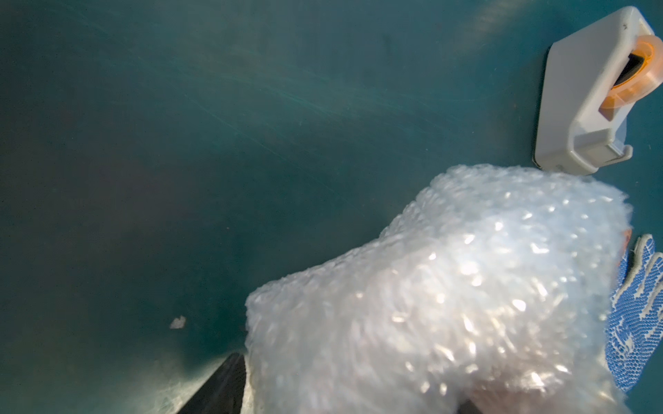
Tell me which of the spot at pixel (149, 207) and the spot at pixel (402, 168) is more distant from the lens.
1: the spot at pixel (149, 207)
2: the spot at pixel (402, 168)

2

Does the spot at pixel (564, 64) appear closer to the camera than the spot at pixel (105, 302) in this picture?
1: Yes
2: No

2

Is the spot at pixel (212, 60) at a shallower depth than the spot at pixel (554, 28)?
1: Yes
2: No

1

Is the separation between the spot at pixel (75, 359) and the camera under 7.6 cm?
1: Yes
2: No

2

What's the as-the-crow-flies distance from the spot at pixel (212, 60) to the spot at pixel (75, 359)?
1: 21.3 cm
2: 51.4 cm
3: 13.7 cm
4: 33.1 cm

3

What's the distance between the spot at pixel (564, 64) and the spot at pixel (105, 302)?
1: 62.1 cm
2: 110.7 cm
3: 34.8 cm

3

